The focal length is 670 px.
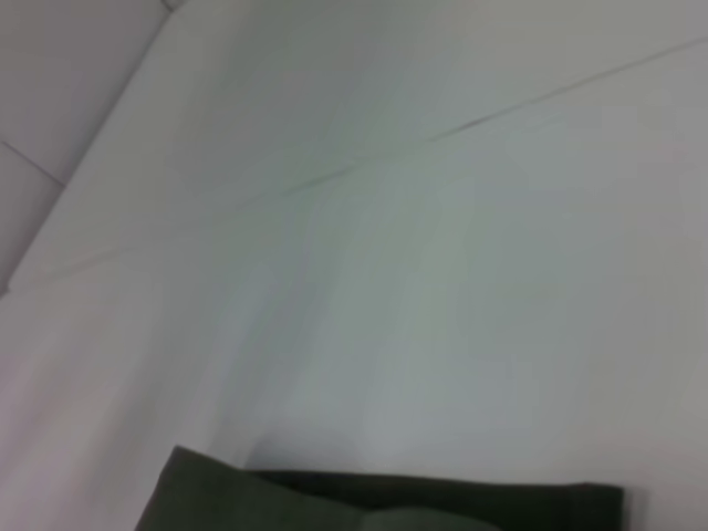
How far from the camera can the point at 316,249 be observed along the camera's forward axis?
18.29 inches

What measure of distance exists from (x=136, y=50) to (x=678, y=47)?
93.4cm

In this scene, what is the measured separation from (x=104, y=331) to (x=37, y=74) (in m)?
0.542

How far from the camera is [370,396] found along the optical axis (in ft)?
1.143

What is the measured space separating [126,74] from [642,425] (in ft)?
3.335

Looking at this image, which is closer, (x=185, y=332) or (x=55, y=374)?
(x=185, y=332)

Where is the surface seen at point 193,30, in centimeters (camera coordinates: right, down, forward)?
(-24.9, -35.4, 100.5)

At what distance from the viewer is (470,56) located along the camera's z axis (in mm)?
485

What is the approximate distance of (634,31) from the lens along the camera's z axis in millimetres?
388

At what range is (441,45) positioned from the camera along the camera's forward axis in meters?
0.522

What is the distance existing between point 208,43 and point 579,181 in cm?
70.6

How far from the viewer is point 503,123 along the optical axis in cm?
41.5

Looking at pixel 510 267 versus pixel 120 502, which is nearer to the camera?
pixel 510 267

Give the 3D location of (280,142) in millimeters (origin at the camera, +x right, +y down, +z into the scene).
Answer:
(-72, -114, 606)

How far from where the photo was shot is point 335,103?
582mm

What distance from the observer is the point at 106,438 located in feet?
1.604

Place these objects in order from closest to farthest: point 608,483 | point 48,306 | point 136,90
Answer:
point 608,483
point 48,306
point 136,90

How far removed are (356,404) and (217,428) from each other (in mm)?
110

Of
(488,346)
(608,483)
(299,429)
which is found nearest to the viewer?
(608,483)

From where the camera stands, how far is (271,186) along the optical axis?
0.566m

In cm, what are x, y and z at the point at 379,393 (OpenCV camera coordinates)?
(1.0, 6.4, 34.5)

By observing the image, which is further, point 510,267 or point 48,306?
point 48,306

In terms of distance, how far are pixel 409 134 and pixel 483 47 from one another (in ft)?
0.270
